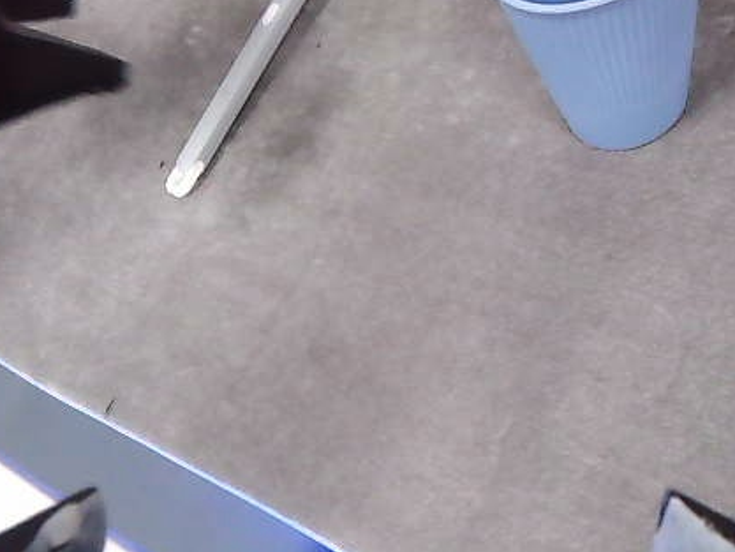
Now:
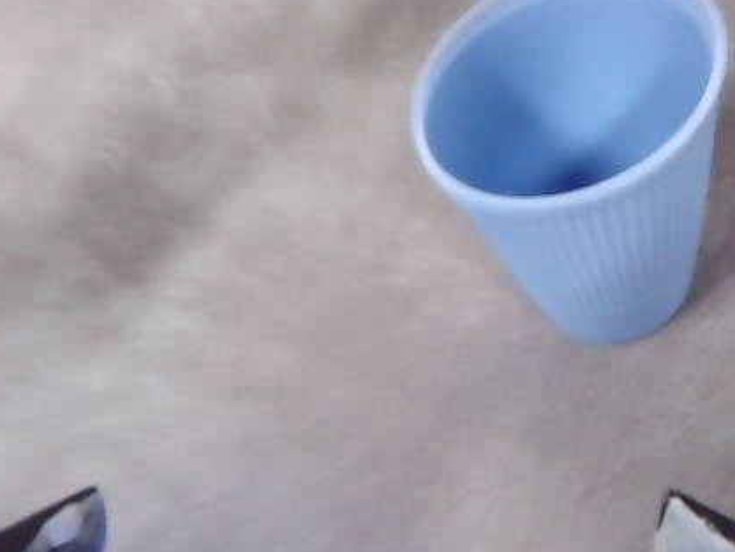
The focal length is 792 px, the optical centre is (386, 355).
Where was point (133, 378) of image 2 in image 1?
[234, 213]
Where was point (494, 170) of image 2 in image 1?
[535, 3]
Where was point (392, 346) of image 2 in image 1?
[448, 169]
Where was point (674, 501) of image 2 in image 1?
on the gripper
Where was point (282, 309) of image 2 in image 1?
[356, 150]
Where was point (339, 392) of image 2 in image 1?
[407, 207]
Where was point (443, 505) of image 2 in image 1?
[495, 279]
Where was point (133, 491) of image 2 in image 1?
[244, 295]
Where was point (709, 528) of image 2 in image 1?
on the gripper
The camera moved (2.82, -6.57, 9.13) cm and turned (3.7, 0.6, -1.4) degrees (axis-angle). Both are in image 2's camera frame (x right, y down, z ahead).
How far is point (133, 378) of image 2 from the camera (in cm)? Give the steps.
Match in image 1: (234, 213)
Lens distortion: small
Without the rotation = (234, 213) rotated by (-3.7, -0.6, 1.4) degrees = (230, 261)
Shift in y = 261 - 378 = -117 px
Pixels from centre = 261 - 355 = -94 px
Depth = (focal length * move down - pixels from centre * move ahead) / shift = (792 * (-6.57) - (-94) * 9.13) / (-117) = (-5203.44 - (-858.22)) / (-117) = -4345.22 / (-117) = 37.1 cm
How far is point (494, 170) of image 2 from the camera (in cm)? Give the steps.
Match in image 1: (535, 3)
Lens distortion: small
Without the rotation = (535, 3) rotated by (-3.7, -0.6, 1.4) degrees = (530, 67)
Shift in y = 67 - 170 = -103 px
Pixels from centre = 67 - 355 = -288 px
Depth = (focal length * move down - pixels from centre * move ahead) / shift = (792 * (-6.57) - (-288) * 9.13) / (-103) = (-5203.44 - (-2629.44)) / (-103) = -2574 / (-103) = 25.0 cm
